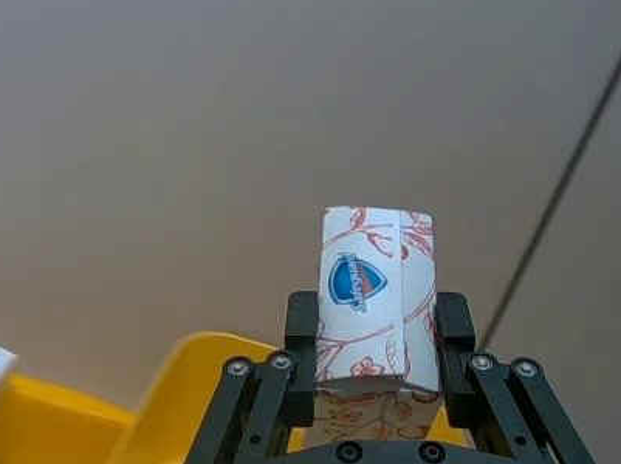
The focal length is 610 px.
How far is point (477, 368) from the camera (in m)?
0.149
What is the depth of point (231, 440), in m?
0.135
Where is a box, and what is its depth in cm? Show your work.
Location: (377, 356)
Edges: (319, 324), (432, 333)
Size in the image = √((432 − 319)² + (333 − 324)²) = 113 px
Actual size ≈ 3.0 cm
Distance = focal length × actual size ÷ size in the image = 610 × 3.0 ÷ 113 = 16.2 cm
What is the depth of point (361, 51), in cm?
34.8
